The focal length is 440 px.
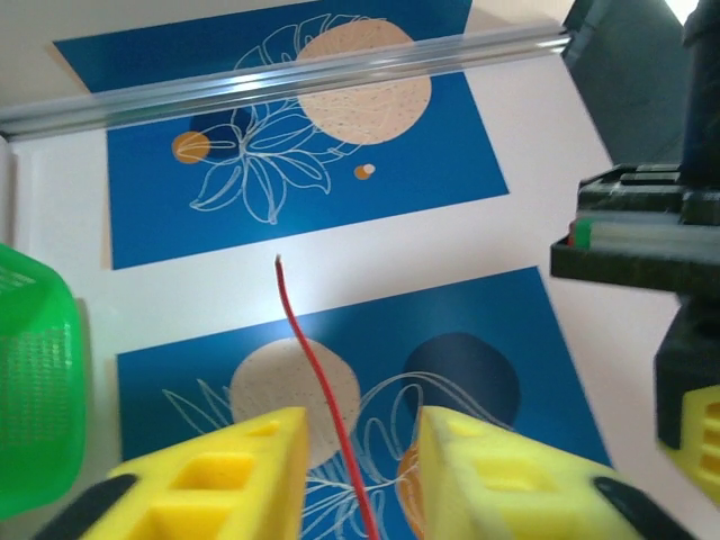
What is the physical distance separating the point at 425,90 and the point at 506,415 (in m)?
0.54

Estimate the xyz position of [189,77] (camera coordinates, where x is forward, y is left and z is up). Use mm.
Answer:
(704, 270, 310)

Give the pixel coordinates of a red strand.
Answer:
(330,396)

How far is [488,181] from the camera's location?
0.71 m

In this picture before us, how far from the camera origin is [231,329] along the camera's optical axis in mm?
615

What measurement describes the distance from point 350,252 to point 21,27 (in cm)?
52.2

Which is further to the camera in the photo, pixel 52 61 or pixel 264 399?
pixel 52 61

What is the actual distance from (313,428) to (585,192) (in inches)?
20.76

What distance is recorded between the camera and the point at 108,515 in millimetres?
55

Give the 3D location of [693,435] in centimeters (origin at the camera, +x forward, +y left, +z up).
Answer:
(11.1, -8.5, -4.2)

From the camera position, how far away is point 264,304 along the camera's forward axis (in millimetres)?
629

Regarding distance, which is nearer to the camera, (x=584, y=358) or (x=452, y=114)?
(x=584, y=358)

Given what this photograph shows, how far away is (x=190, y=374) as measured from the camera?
1.947ft

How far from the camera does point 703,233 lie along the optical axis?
89mm

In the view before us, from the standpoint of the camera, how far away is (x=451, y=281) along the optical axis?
2.124ft

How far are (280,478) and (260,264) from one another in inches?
23.53

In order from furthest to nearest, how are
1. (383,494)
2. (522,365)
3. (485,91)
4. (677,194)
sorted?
(485,91) → (522,365) → (383,494) → (677,194)

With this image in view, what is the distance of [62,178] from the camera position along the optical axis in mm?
688
